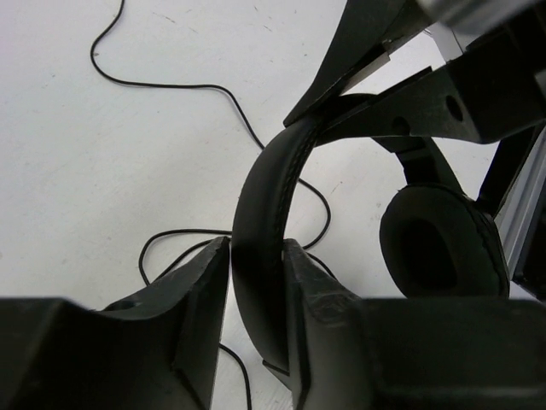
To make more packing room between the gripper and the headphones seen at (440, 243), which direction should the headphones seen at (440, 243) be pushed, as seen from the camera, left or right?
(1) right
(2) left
1

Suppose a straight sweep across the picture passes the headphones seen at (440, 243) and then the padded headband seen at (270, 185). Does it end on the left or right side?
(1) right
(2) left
2

